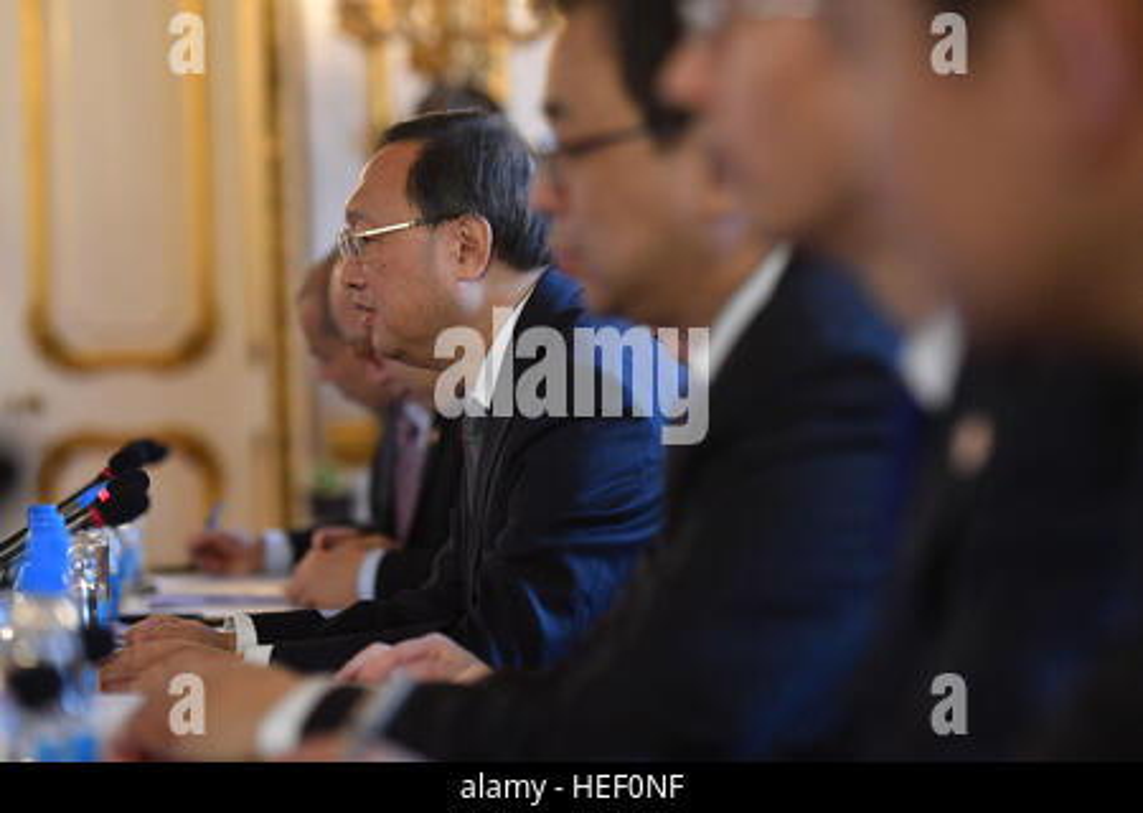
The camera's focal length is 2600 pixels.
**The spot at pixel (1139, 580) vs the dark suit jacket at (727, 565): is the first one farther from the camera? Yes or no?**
no

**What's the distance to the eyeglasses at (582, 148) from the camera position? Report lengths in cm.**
The depth is 227.4 centimetres.

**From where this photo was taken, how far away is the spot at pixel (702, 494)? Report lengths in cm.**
213.0 centimetres or so.

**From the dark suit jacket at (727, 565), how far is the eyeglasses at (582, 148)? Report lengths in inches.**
Roughly 16.8 inches in a straight line.

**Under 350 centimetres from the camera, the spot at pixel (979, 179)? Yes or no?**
yes

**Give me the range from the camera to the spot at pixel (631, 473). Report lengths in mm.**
Roughly 2874 millimetres.

